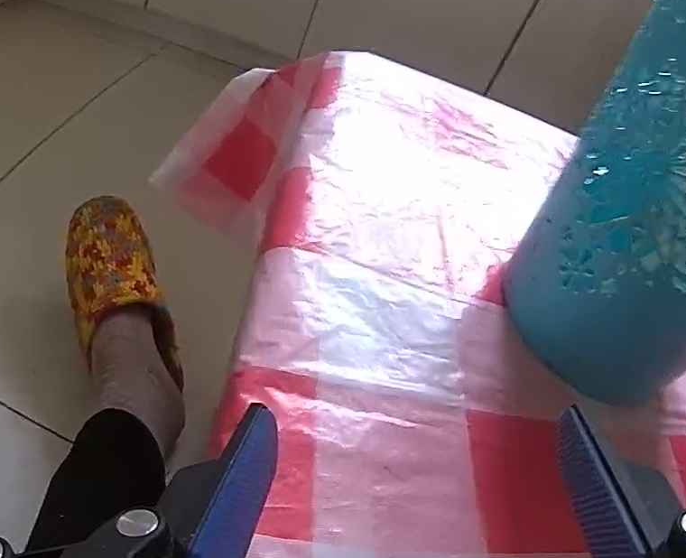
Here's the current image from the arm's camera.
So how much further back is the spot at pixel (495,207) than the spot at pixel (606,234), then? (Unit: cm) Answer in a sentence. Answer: Behind the spot at pixel (606,234), at a greater camera distance, sits the spot at pixel (495,207), by 10.8 cm.
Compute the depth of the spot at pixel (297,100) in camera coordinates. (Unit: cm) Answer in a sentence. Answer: The range from the camera to the spot at pixel (297,100) is 39.9 cm.
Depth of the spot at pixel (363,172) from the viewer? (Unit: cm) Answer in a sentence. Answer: In camera coordinates, the spot at pixel (363,172) has a depth of 27.3 cm.
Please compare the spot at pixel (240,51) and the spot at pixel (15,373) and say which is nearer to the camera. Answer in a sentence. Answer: Between the spot at pixel (240,51) and the spot at pixel (15,373), the lens is nearest to the spot at pixel (15,373).
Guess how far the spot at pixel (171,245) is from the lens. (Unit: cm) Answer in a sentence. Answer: The camera sees the spot at pixel (171,245) at a depth of 77.2 cm.
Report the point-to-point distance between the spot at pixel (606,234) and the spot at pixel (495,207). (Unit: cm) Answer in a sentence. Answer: Measured in 3D, the distance from the spot at pixel (606,234) to the spot at pixel (495,207) is 11.1 cm.
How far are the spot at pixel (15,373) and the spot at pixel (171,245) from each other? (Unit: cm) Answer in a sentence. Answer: The segment joining the spot at pixel (15,373) and the spot at pixel (171,245) has a length of 29.4 cm.
